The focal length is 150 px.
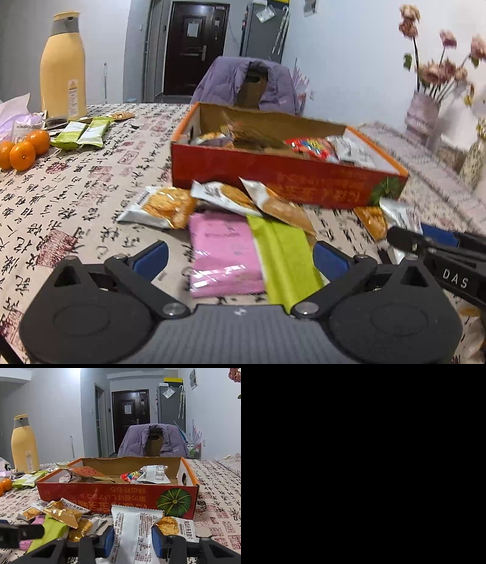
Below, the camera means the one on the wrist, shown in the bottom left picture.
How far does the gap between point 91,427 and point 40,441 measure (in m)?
1.170

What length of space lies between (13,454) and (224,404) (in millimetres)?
1633

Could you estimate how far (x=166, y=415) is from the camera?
293.9 centimetres

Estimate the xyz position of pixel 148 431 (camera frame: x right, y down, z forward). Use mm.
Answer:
(232, -296, 1260)

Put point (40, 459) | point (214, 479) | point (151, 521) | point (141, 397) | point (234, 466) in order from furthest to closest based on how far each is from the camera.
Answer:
point (141, 397), point (40, 459), point (234, 466), point (214, 479), point (151, 521)

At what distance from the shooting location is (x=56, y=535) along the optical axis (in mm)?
180

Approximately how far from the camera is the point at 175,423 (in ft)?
9.612

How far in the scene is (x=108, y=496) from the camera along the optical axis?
0.261 m

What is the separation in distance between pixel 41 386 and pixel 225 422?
3.406 metres

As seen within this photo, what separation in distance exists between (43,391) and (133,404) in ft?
9.163

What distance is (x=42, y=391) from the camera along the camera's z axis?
2.737m

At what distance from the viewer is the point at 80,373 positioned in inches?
101.01

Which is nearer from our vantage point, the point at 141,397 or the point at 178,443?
the point at 178,443

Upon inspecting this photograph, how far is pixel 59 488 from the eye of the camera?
28.5 centimetres

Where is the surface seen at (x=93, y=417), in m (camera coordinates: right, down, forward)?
(-0.634, -1.129, 3.399)

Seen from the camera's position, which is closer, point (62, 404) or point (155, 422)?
point (62, 404)

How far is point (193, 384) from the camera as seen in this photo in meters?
1.972

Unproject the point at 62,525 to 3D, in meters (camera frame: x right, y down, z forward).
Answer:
(-0.086, 0.083, 0.199)

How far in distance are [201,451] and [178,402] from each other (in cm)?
142.3

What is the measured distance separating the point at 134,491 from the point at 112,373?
16.225 feet

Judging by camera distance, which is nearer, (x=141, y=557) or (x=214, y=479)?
(x=141, y=557)

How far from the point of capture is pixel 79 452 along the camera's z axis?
2952 mm

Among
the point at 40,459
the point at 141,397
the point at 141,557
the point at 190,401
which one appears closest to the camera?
the point at 141,557
